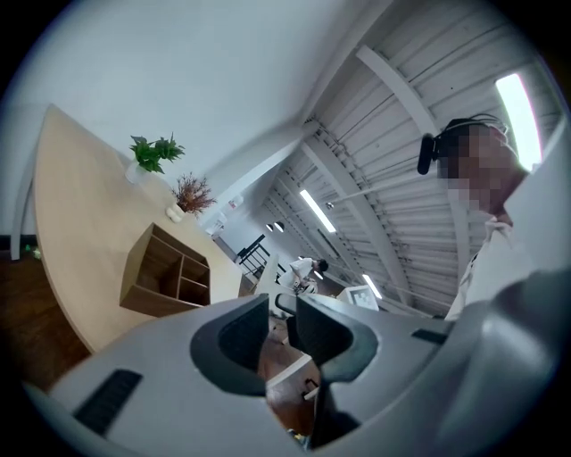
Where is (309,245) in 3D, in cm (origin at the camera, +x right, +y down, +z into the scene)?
(79.1, 60.8, 442.2)

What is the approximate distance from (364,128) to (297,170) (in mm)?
2003

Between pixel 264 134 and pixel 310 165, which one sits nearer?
pixel 264 134

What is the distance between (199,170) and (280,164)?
2187mm

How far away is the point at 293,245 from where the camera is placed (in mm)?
4358

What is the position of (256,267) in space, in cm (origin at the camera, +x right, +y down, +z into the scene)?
(-75.9, 104.4, 342.6)

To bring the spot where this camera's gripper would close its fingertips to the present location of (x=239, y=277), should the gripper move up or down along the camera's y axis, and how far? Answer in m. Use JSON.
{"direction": "down", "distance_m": 0.281}

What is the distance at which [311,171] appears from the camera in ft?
9.348

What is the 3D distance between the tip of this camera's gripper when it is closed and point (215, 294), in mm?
490

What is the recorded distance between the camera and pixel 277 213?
429.0 cm

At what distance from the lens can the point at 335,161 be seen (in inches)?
79.44

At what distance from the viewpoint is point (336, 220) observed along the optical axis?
3.460m

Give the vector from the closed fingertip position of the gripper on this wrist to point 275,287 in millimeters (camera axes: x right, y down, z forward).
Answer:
(-26, 53, 117)

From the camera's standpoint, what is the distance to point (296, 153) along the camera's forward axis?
274.3 cm

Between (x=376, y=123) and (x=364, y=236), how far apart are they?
2423 mm

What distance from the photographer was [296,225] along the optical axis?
4.223m

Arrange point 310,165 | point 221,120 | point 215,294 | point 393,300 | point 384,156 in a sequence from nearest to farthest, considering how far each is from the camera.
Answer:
point 215,294
point 221,120
point 384,156
point 310,165
point 393,300

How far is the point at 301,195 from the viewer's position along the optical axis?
372.2cm

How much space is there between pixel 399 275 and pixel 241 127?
3929 millimetres

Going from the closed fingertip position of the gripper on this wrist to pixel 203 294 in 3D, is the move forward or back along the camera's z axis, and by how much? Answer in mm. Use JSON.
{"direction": "forward", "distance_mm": 189}

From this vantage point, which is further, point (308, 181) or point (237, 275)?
point (308, 181)

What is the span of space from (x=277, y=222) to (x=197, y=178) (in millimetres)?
3129

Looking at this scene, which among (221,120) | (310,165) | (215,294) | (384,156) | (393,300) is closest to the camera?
(215,294)

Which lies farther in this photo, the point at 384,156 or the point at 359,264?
the point at 359,264

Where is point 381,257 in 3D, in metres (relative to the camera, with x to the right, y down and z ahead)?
(1.959, 0.609, 2.384)

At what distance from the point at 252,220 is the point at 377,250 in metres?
3.409

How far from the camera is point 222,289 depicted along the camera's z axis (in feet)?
1.753
